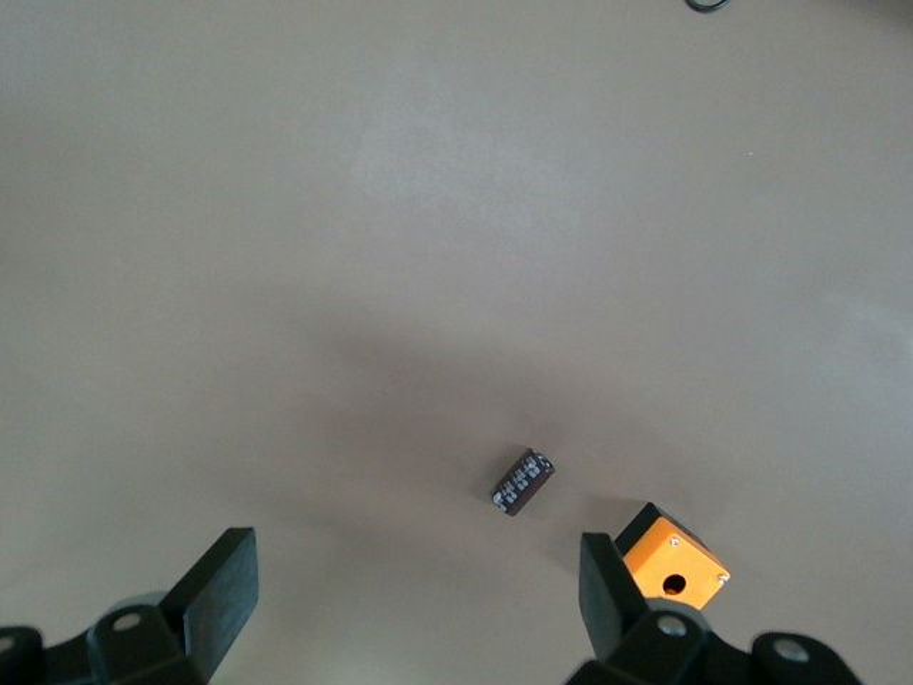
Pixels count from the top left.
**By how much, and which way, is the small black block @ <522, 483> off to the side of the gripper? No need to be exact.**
right 7 cm

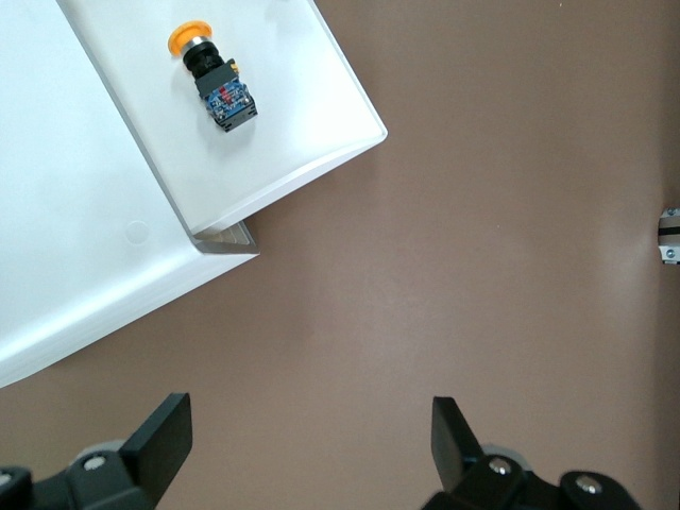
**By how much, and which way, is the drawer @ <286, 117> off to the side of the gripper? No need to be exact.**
left 4 cm

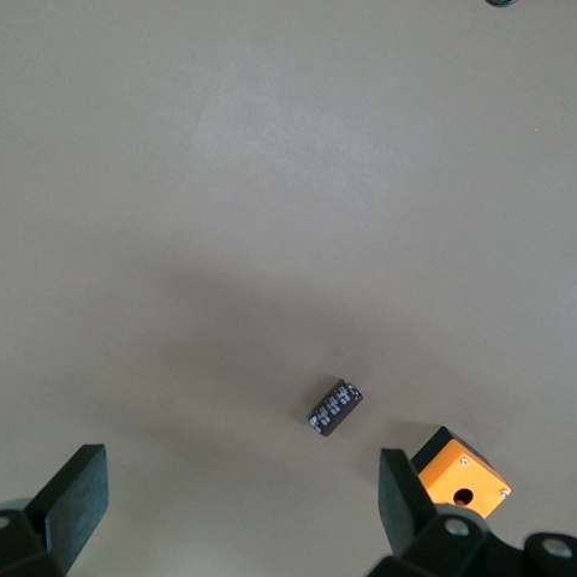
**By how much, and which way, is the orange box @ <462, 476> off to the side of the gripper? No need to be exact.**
right 21 cm

